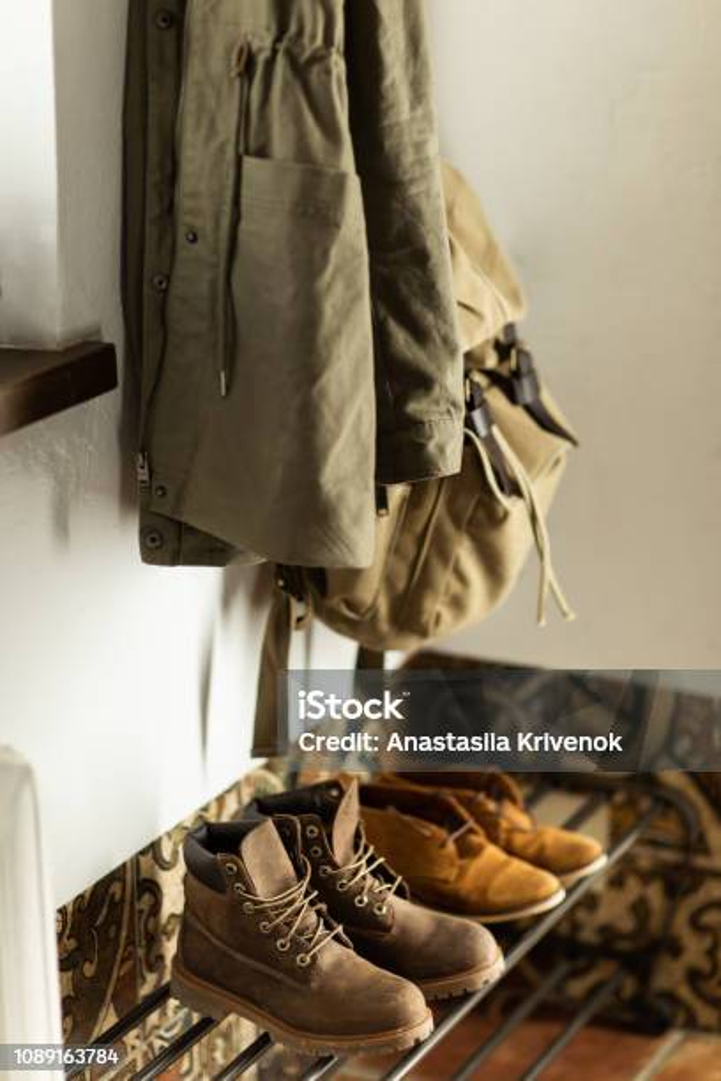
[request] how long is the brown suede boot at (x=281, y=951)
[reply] 0.27 m.
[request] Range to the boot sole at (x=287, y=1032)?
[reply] 2.28 m.
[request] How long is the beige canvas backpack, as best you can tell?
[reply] 0.55 m.
